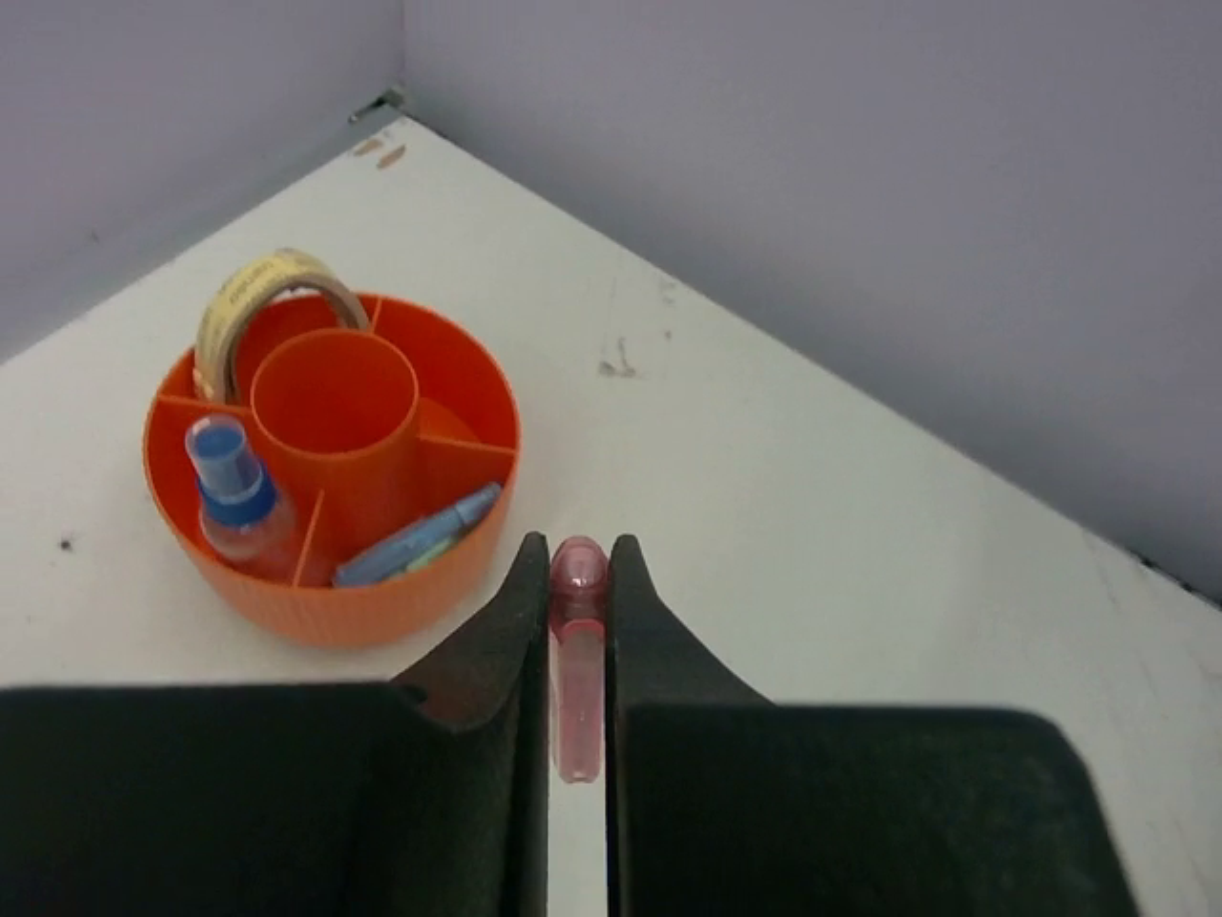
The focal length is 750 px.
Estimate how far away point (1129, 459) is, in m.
0.485
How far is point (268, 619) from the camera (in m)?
0.305
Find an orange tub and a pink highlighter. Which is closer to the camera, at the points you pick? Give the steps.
Orange tub: at (405, 447), depth ≈ 29.7 cm
Pink highlighter: at (579, 564), depth ≈ 13.4 cm
Depths: 13.4 < 29.7
Closer to the camera: pink highlighter
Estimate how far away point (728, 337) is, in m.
0.512
